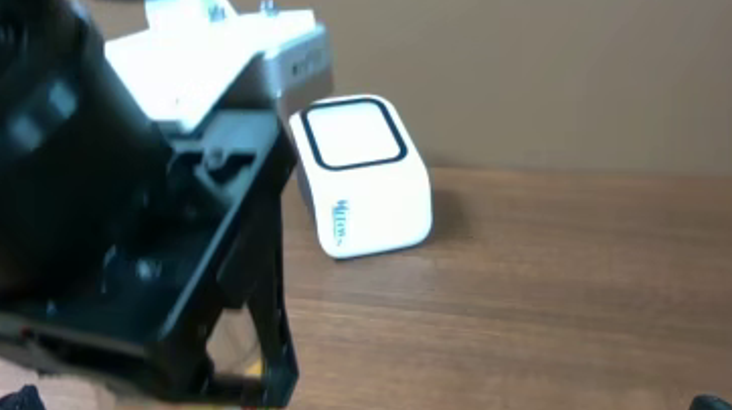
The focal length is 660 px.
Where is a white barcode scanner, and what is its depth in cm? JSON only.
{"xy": [362, 178], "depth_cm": 48.2}
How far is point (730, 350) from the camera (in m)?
0.382
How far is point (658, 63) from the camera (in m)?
0.550
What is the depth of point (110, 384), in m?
0.141
